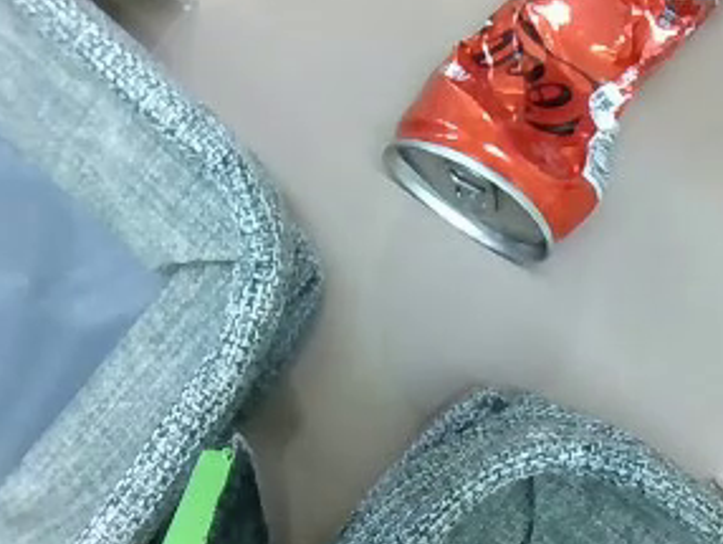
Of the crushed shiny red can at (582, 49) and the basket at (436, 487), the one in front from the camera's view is the basket.
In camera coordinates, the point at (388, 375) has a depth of 26 cm.
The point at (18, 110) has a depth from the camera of 25 cm.
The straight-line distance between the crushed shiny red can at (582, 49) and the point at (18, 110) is 16 cm.
